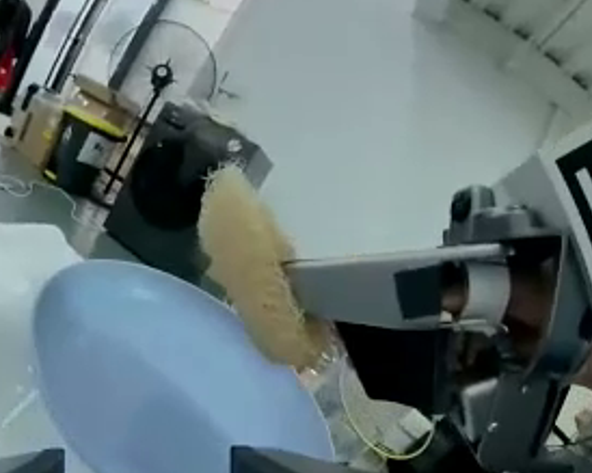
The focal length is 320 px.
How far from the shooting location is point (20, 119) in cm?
192.8

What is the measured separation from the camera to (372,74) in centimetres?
230.0

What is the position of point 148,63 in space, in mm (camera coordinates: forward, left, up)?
(2706, 1202, 1653)

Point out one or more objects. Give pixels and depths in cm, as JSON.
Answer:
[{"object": "sponge", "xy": [253, 277], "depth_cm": 14.7}]

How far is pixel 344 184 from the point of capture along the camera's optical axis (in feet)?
7.59

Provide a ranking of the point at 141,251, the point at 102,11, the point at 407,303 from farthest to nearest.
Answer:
the point at 102,11, the point at 141,251, the point at 407,303

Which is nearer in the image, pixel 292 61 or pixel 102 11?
pixel 292 61

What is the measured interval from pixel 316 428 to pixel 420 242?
2187 mm

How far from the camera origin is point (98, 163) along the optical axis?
1933mm

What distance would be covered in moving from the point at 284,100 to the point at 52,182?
66.67 inches

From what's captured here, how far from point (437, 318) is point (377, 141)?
7.541ft

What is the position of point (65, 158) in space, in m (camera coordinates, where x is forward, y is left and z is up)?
(1.739, 1.399, 0.571)

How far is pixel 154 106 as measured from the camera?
239.3cm

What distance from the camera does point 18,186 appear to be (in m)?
1.39

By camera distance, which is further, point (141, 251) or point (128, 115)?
point (128, 115)

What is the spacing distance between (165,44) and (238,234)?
325.0 cm

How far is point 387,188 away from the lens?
7.507 ft

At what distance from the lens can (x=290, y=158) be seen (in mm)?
2346
